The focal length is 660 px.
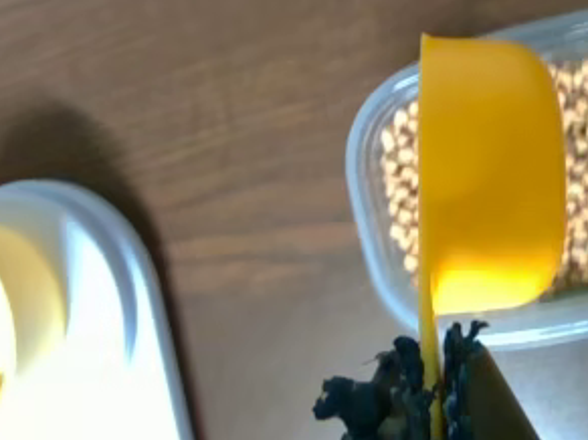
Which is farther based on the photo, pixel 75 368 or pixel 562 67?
pixel 75 368

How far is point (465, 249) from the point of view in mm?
99

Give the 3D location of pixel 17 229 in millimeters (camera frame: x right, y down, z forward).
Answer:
(-145, 4, 386)

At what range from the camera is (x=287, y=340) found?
374 mm

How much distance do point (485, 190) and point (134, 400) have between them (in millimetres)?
329

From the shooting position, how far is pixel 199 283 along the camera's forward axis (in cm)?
39.3

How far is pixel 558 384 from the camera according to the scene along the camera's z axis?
1.034ft

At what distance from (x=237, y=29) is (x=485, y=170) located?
29.5 cm

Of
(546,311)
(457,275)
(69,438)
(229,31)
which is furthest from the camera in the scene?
(69,438)

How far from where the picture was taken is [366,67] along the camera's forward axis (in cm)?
34.1

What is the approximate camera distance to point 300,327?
37.0 centimetres

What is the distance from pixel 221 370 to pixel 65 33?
0.725 feet

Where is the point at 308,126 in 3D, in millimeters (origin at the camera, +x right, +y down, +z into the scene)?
(9, -51, 357)

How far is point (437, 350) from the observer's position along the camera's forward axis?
0.086m

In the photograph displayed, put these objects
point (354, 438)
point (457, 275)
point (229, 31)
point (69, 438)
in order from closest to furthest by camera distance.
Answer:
1. point (354, 438)
2. point (457, 275)
3. point (229, 31)
4. point (69, 438)

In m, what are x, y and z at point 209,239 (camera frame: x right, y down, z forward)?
(-0.046, 0.010, 0.388)

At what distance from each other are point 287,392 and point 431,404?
0.312 meters

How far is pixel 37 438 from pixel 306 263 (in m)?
0.190

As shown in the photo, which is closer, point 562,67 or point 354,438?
point 354,438

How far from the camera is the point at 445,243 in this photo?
3.87 inches

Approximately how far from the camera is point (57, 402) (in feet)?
1.303

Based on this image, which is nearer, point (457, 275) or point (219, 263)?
point (457, 275)

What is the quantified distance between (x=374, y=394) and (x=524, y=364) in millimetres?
272
